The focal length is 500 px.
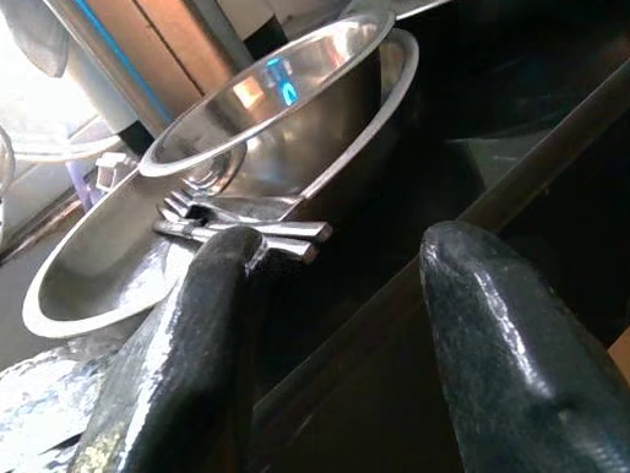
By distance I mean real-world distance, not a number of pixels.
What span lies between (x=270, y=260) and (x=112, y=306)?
0.153m

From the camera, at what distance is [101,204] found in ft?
0.879

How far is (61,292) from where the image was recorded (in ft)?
0.690

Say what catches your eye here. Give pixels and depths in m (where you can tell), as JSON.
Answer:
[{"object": "small bowl", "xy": [277, 110]}, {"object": "wide plate", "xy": [92, 284], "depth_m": 0.224}]

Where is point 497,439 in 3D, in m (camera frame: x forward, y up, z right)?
(0.064, -0.027, 0.024)

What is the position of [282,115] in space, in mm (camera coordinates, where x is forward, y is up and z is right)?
(161, 40, -11)

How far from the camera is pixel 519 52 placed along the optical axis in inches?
8.61

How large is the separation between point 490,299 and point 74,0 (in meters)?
0.381

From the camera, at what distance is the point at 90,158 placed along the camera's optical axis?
0.504 metres

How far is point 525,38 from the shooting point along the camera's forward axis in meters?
0.224

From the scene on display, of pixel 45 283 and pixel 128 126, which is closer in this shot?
pixel 45 283

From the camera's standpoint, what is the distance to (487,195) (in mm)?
150

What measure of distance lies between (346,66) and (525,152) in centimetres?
6.7

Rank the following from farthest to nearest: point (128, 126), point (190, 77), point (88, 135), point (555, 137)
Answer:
point (88, 135), point (128, 126), point (190, 77), point (555, 137)

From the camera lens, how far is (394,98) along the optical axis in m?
0.145

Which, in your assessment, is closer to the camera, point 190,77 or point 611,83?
point 611,83

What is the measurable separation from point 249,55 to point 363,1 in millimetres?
129

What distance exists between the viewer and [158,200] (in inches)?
10.68
